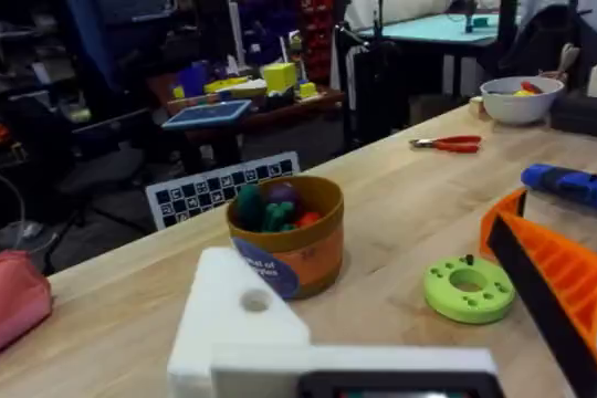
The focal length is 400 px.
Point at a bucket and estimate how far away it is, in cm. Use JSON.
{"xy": [294, 258], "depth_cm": 42.9}
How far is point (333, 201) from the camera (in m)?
0.502
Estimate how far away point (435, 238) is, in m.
0.533
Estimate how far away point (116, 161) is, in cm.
251.0
